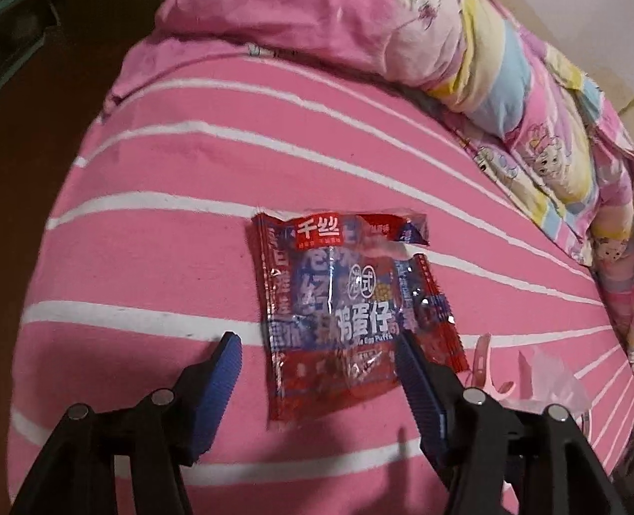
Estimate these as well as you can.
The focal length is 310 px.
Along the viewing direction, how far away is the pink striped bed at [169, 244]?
13.6 centimetres.
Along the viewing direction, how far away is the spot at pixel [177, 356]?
11.5 centimetres.
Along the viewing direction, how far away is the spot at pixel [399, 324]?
16.6 centimetres.
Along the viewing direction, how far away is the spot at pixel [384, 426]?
14.3 centimetres.
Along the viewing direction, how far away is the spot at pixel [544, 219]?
41.2 centimetres.
